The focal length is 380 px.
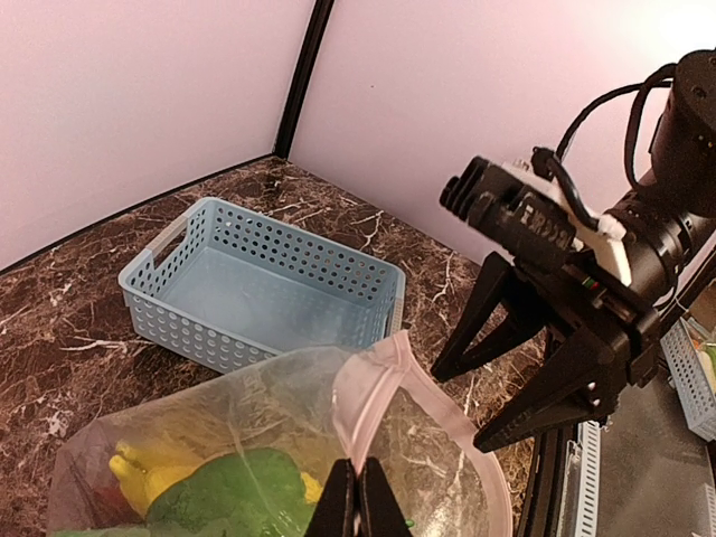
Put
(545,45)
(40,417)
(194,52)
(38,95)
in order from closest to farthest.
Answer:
(40,417)
(38,95)
(194,52)
(545,45)

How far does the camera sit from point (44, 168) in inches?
15.55

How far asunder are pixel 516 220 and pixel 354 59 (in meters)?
0.793

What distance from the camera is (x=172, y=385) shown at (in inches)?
14.30

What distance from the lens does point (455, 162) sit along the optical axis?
768mm

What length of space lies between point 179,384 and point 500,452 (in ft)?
1.269

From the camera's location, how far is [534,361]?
0.574 m

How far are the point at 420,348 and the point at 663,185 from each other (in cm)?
41.4

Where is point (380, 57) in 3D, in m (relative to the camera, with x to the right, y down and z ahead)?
(0.071, -0.459, 0.741)

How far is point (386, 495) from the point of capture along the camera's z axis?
72mm

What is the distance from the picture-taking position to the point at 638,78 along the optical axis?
0.516 meters

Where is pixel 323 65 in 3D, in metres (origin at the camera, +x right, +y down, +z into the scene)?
(-0.057, -0.477, 0.808)

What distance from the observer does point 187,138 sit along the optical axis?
631mm

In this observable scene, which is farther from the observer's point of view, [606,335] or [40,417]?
[40,417]

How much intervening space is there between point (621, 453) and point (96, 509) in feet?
2.274

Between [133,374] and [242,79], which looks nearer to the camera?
[133,374]

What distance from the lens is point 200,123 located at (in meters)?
0.641
